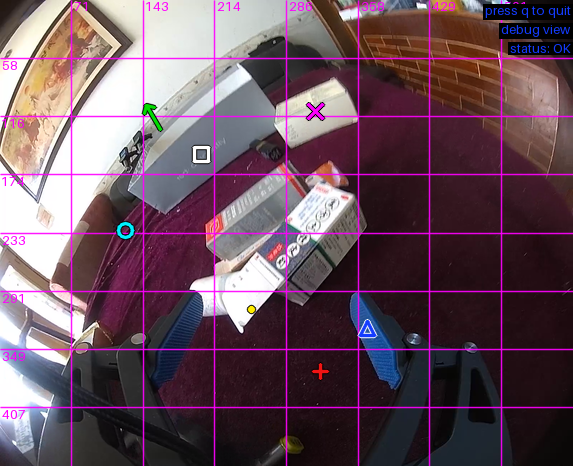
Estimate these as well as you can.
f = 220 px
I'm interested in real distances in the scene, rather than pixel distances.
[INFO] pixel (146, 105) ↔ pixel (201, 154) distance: 1.411 metres.
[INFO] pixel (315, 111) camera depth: 0.228 metres.
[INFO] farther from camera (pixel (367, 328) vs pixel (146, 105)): Pixel (146, 105).
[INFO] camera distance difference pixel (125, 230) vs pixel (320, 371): 0.467 metres.
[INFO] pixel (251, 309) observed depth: 0.126 metres.
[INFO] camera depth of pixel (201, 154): 0.315 metres.
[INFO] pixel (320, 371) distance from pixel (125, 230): 0.688 metres.
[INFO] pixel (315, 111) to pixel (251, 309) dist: 0.224 metres.
